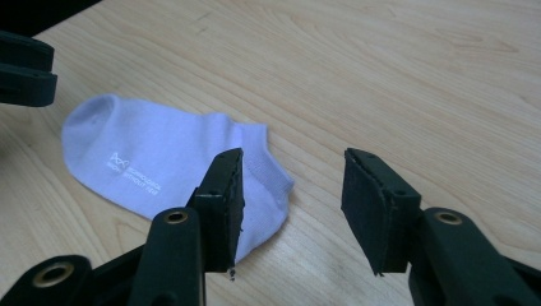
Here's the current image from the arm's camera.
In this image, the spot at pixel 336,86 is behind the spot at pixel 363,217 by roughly 125 mm.
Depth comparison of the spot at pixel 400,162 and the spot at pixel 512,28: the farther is the spot at pixel 512,28.
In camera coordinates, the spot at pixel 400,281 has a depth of 132 mm.
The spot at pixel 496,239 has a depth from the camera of 138 mm.
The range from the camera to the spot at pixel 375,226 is 78 mm.
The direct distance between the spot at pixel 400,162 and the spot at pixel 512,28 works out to 173 mm.
